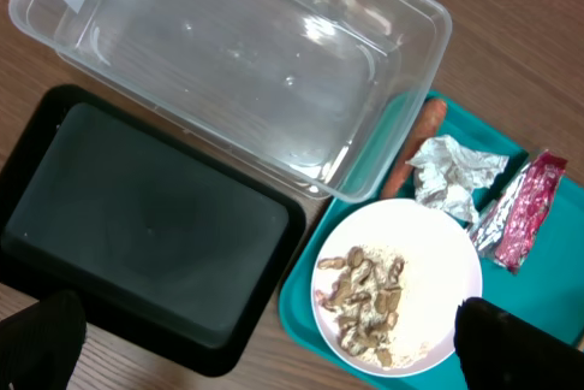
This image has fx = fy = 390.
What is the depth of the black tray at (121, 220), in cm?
37.8
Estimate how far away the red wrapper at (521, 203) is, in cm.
39.6
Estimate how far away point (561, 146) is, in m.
0.45
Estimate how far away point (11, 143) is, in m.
0.38
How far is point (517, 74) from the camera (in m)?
0.45
